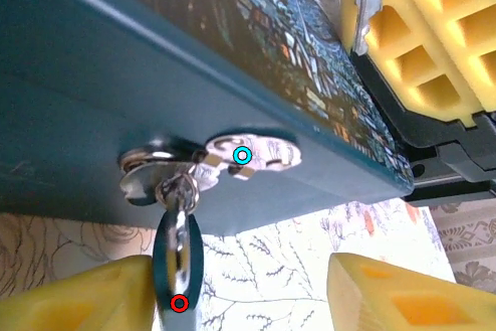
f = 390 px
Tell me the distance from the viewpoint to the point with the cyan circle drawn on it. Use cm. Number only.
6.9
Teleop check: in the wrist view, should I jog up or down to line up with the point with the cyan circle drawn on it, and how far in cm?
up: 3.7
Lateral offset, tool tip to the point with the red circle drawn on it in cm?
left: 1.3
